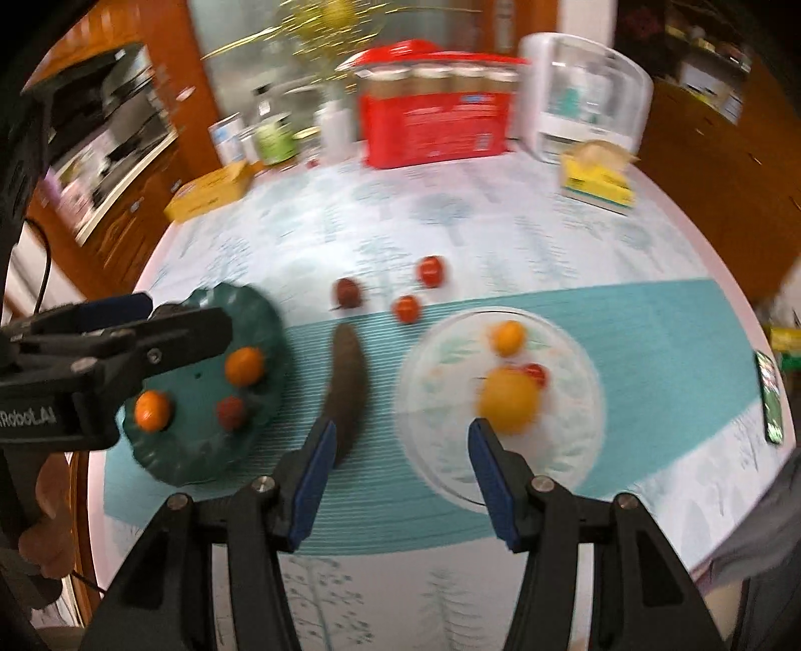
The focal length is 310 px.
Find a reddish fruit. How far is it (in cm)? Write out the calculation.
Position in the image: (429, 270)
Opposite edges: (429, 256), (431, 288)
Span in the image = sqrt((431 - 429)**2 + (288 - 256)**2) = 32 px
Real span ~ 3.4 cm
Depth = focal length * real span / span in the image = 310 * 3.4 / 32 = 32.9 cm
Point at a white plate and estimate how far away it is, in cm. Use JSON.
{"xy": [443, 369], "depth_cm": 27.5}
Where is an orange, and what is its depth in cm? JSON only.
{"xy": [246, 362], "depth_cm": 25.1}
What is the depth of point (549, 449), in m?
0.23
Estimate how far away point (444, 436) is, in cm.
24.4
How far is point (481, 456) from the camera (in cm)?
9.9
